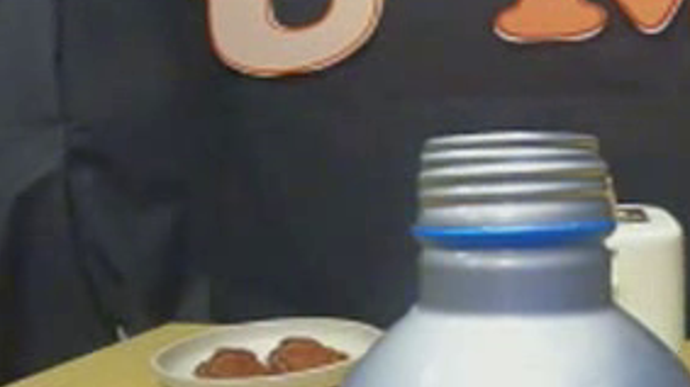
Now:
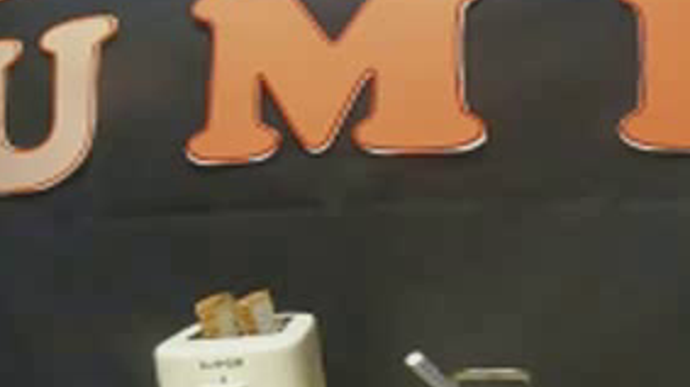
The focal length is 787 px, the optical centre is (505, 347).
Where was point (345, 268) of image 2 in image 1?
[680, 165]
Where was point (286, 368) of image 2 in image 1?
[659, 271]
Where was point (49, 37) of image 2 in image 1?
out of view
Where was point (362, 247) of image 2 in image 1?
out of view
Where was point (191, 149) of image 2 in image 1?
[501, 26]
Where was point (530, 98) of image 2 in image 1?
out of view
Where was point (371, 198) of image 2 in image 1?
out of view
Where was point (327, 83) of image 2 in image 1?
out of view
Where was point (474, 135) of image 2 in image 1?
out of view
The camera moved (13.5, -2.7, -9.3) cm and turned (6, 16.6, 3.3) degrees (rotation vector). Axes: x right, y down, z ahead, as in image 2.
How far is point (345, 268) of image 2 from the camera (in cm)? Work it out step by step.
Same point in image 1: (680, 165)
Lens distortion: too large to triangulate
Depth by eye ~ 91.3 cm
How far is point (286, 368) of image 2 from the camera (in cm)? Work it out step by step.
Same point in image 1: (659, 271)
Lens distortion: too large to triangulate
Depth by eye ~ 67.0 cm
